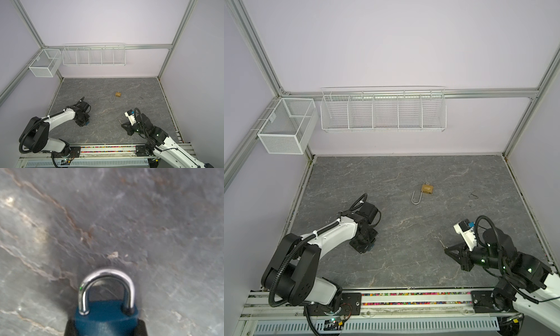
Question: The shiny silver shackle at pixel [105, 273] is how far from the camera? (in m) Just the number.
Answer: 0.080

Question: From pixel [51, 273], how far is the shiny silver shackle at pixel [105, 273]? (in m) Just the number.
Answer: 0.030

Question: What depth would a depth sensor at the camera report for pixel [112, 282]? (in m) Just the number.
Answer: 0.086

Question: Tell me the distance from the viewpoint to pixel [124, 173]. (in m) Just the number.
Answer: 0.061

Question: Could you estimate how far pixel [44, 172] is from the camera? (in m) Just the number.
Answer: 0.055

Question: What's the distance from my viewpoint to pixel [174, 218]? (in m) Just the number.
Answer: 0.074

